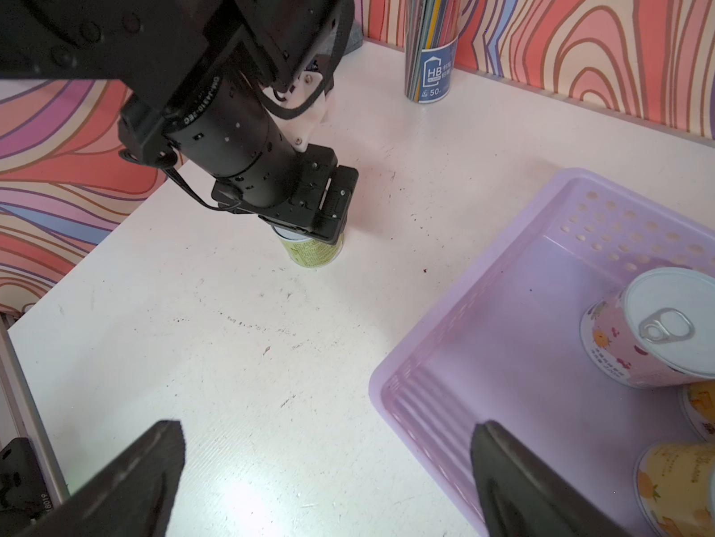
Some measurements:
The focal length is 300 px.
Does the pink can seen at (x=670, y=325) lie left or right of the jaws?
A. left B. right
B

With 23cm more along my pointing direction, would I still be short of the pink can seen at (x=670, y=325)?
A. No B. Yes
A

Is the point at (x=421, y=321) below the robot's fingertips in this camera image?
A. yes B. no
B

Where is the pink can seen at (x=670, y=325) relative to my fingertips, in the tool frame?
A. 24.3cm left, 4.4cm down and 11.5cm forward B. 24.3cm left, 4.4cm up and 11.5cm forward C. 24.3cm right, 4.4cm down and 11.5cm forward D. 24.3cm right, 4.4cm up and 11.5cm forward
C

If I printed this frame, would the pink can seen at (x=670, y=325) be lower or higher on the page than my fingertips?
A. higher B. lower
A

